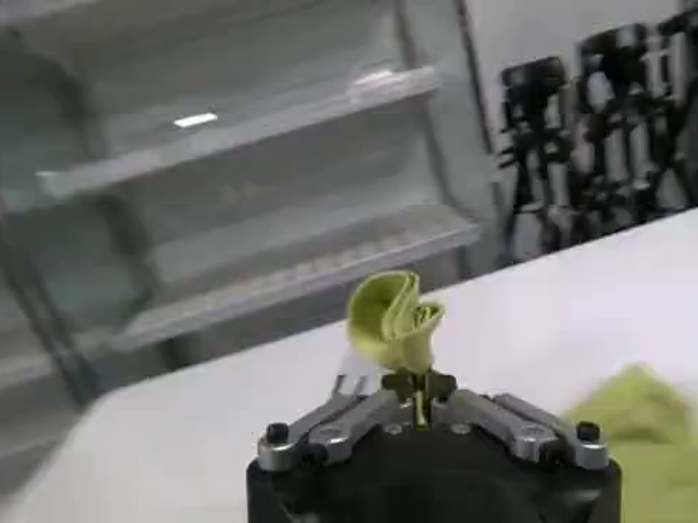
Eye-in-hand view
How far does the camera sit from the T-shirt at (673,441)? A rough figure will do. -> Somewhere near 29 cm.
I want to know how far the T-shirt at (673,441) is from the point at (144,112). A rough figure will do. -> Estimated: 140 cm.
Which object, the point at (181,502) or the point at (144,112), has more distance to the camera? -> The point at (144,112) is further.
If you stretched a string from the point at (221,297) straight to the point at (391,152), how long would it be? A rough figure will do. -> Around 64 cm, point to point.
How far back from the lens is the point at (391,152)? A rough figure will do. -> Depth: 139 cm.
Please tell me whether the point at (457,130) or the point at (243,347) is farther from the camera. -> The point at (243,347) is deeper.
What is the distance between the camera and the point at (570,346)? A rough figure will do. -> The camera is 44 cm from the point at (570,346).
